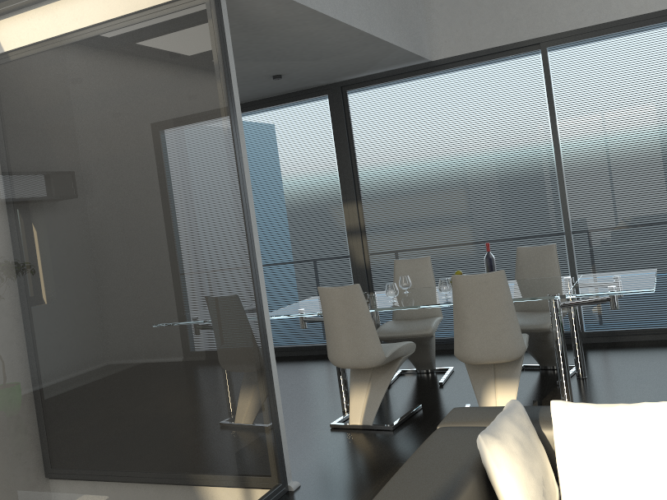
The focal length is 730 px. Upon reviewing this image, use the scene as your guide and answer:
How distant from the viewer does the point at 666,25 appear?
5.89 meters

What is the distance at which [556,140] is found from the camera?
20.8ft

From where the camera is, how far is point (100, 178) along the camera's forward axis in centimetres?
287

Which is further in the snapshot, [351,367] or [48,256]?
[351,367]

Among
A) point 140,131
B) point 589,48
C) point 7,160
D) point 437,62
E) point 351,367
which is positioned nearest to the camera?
point 7,160

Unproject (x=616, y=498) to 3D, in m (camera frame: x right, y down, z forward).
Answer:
(0.84, 0.73, 2.19)

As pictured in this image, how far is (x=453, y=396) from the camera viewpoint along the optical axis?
17.4 feet

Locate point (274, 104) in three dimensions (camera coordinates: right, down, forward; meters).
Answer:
(-0.61, -1.50, 7.46)

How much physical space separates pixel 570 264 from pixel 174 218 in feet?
13.8

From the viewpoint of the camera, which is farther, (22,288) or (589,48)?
(589,48)

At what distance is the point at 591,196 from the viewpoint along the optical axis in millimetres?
6276

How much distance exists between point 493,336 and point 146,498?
2.30 meters

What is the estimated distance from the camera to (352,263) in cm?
728

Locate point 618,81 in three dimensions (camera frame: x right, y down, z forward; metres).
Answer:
(2.39, -1.41, 6.09)

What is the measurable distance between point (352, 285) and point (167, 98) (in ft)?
6.11

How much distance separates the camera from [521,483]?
212 centimetres

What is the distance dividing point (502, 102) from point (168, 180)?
4086 millimetres

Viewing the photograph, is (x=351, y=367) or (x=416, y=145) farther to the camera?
(x=416, y=145)

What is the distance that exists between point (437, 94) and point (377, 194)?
1.12m

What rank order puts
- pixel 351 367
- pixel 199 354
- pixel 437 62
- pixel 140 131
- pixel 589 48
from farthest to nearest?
1. pixel 437 62
2. pixel 589 48
3. pixel 351 367
4. pixel 199 354
5. pixel 140 131

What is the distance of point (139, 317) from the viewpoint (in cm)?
300

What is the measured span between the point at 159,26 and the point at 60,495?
6.65ft

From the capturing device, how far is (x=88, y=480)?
8.76 feet
